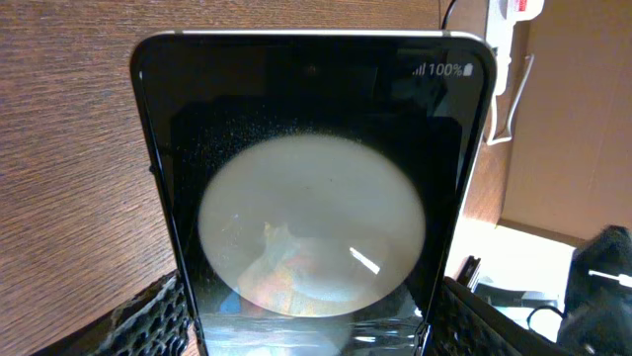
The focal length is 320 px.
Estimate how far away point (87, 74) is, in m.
0.10
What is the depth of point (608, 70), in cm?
65.1
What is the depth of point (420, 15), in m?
0.29
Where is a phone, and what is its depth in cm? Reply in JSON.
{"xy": [312, 127], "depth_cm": 7.2}
